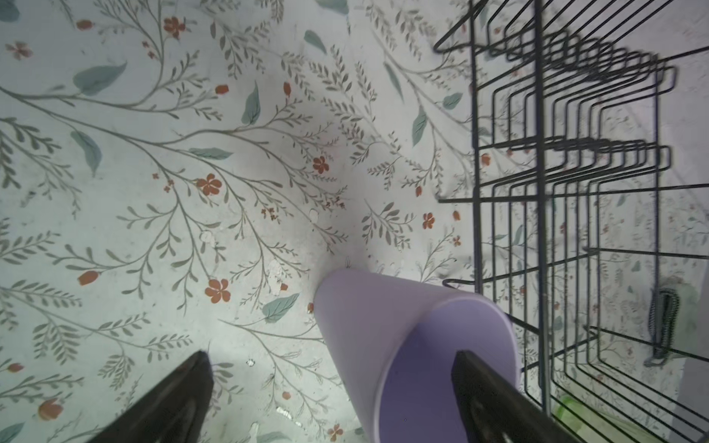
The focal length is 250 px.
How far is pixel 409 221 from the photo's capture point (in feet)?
0.866

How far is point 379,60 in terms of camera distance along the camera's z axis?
244 millimetres

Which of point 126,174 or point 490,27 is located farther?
point 490,27

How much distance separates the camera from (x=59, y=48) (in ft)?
0.475

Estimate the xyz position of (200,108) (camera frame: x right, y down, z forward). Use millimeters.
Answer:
(-114, -78, 180)

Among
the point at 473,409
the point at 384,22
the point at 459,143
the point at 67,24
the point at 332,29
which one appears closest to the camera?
the point at 473,409

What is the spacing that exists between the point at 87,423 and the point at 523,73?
51.6 centimetres

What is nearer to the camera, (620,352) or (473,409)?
(473,409)

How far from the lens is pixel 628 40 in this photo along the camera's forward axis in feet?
1.317

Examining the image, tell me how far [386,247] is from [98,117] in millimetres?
238

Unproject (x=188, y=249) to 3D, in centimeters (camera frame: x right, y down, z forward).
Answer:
(-12.3, 1.9, 17.9)

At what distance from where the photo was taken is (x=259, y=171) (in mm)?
199

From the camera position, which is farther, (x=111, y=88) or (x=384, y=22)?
(x=384, y=22)

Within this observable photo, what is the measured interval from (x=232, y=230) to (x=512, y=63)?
0.362 meters

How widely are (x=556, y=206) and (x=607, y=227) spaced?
13.6 cm

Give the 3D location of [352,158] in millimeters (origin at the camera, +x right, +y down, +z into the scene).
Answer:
(-3, -54, 235)

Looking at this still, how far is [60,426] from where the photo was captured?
0.150 meters

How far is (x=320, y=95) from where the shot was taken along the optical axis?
0.721ft

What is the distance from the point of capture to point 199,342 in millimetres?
184

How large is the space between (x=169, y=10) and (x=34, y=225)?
16.0cm

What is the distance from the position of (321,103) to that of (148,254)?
17.3 centimetres

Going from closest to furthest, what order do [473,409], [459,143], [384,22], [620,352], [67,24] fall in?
1. [473,409]
2. [67,24]
3. [384,22]
4. [459,143]
5. [620,352]

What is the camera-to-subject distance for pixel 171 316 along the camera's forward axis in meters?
0.176
